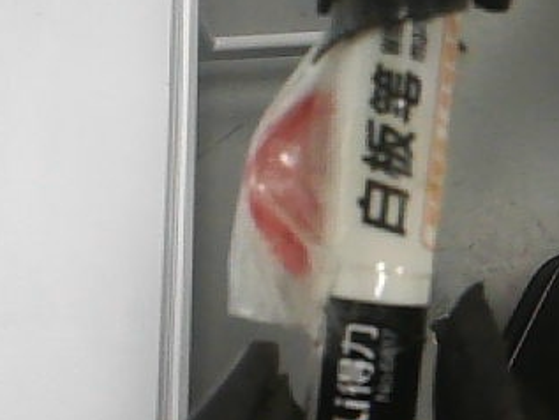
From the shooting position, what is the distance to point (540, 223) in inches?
40.88

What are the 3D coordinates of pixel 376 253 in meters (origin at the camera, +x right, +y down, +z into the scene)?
(0.013, 0.006, 0.115)

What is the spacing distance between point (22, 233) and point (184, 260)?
0.272 feet

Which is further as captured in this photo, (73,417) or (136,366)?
(136,366)

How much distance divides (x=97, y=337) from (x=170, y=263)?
2.06 inches

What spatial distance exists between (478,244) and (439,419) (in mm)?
957

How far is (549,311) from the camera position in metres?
0.90

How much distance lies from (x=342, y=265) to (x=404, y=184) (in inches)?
0.54

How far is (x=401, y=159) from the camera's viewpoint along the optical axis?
0.12 meters

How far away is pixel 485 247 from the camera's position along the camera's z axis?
103.9 cm

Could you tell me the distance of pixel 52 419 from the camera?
36.5 cm

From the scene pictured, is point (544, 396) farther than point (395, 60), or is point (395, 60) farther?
point (544, 396)

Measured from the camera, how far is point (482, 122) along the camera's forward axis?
1.09 metres

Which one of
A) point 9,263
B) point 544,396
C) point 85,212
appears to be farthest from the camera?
point 544,396

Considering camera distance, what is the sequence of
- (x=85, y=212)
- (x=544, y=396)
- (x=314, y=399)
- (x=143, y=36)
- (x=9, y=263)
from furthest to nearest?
(x=544, y=396) → (x=143, y=36) → (x=85, y=212) → (x=9, y=263) → (x=314, y=399)

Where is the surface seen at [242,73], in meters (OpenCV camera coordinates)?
(-0.048, -0.180, 1.158)

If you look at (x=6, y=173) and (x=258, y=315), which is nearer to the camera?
(x=258, y=315)

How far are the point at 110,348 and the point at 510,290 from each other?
2.355 ft

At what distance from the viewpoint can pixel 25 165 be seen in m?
0.38

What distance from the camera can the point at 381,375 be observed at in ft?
0.37

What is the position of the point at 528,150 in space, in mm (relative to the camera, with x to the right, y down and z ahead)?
(312, -75, 1068)

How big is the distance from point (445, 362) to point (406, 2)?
4.7 centimetres

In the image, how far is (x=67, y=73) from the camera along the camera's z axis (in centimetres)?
40.9
